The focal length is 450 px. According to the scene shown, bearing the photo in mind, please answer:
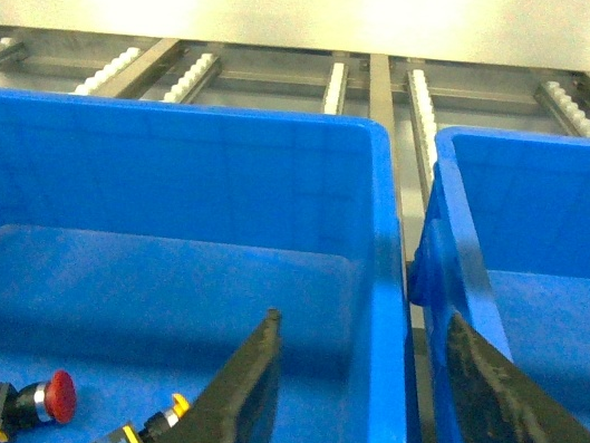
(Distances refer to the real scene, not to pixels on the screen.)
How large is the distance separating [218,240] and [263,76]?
60.8 centimetres

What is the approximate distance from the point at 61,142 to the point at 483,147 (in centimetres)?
38.1

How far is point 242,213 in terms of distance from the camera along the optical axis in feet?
1.494

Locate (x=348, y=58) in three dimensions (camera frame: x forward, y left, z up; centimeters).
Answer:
(96.0, -11.4, 34.5)

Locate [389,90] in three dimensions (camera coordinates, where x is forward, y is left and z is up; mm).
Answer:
(807, -170, 233)

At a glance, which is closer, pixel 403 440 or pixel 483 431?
pixel 483 431

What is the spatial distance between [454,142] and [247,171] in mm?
186

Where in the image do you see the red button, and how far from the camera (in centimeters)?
[47, 398], 32.8 centimeters

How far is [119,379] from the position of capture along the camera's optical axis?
1.228 feet

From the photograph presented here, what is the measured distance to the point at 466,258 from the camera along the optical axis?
0.264 m

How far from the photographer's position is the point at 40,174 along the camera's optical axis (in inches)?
18.16

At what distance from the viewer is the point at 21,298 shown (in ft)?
1.447

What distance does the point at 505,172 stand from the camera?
394 millimetres

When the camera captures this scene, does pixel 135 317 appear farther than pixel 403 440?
Yes

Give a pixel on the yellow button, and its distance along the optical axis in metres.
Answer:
[141,436], 0.305 metres

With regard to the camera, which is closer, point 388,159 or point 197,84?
point 388,159

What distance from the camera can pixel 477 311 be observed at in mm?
231

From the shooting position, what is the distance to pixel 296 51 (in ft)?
3.199

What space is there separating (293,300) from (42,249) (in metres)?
0.271
